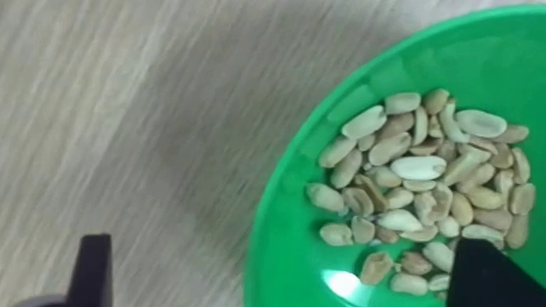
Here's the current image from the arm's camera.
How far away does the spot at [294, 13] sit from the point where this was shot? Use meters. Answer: 0.237
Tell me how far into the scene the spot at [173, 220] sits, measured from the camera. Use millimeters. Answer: 239
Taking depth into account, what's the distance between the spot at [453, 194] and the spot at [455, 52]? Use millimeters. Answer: 60
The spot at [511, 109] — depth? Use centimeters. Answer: 24.9
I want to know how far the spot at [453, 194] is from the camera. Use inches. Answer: 10.1
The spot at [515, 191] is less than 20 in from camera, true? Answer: Yes
